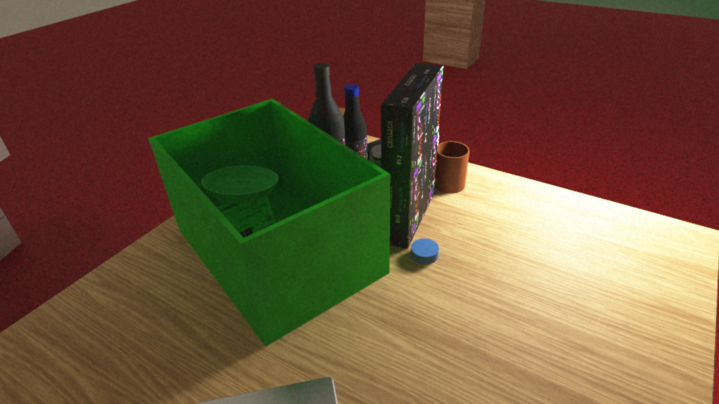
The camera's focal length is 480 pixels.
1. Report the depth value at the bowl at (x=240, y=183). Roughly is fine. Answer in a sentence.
The camera is 959 millimetres from the bowl at (x=240, y=183).
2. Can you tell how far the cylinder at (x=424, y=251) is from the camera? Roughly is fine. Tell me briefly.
900 millimetres.
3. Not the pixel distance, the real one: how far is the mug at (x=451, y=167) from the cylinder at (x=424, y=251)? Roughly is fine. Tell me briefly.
Best guess: 232 millimetres.
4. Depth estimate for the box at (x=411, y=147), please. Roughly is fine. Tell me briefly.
Estimated at 799 millimetres.
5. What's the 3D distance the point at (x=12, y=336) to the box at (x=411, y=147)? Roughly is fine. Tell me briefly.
737 millimetres
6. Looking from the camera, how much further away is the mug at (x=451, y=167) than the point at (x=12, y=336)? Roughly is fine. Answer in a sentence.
The mug at (x=451, y=167) is 244 millimetres farther back.
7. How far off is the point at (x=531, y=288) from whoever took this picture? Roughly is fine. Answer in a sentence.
Its depth is about 843 millimetres.
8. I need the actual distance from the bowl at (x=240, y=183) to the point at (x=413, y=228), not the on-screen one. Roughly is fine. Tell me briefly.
Looks like 359 millimetres.
